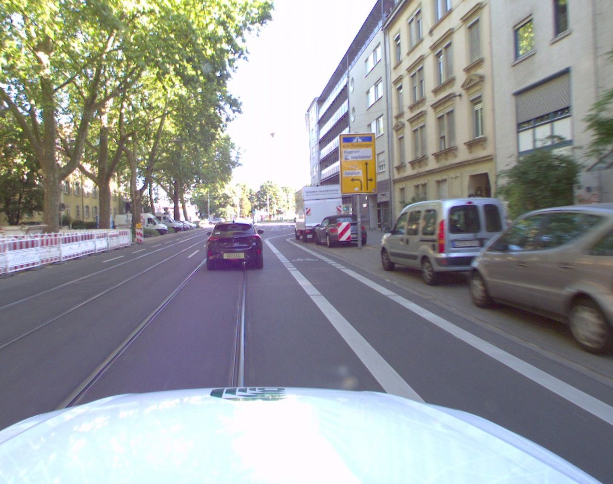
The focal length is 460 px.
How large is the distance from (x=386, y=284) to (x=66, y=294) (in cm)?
697

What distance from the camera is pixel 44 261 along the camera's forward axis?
1552cm

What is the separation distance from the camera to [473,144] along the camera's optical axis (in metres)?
21.9

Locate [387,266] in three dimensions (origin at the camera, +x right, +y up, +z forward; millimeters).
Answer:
(2038, -614, 12684)

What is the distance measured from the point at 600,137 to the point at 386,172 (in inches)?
904

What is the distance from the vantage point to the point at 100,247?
21.6 meters

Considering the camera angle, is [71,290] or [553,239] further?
[71,290]

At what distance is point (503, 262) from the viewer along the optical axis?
715 cm

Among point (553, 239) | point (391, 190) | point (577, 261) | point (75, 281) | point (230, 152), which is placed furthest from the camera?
point (230, 152)

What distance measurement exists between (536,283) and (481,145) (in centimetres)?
1629

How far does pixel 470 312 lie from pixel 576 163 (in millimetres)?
8292

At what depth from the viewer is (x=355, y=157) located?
63.7 ft

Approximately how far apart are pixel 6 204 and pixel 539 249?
4134 centimetres

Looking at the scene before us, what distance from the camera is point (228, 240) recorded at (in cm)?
1279

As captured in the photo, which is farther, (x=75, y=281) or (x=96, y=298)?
(x=75, y=281)

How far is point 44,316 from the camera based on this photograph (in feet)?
23.6

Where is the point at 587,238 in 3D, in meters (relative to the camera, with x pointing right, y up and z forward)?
(3.03, 0.06, 5.56)

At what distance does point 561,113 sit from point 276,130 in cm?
1173

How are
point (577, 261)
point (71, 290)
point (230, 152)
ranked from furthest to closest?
point (230, 152) → point (71, 290) → point (577, 261)

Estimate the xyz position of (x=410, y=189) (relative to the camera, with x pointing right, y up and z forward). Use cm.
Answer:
(635, 337, 3012)

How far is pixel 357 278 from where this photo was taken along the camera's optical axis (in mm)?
11179

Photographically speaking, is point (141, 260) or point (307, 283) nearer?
point (307, 283)

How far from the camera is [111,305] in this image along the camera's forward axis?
8.03 metres
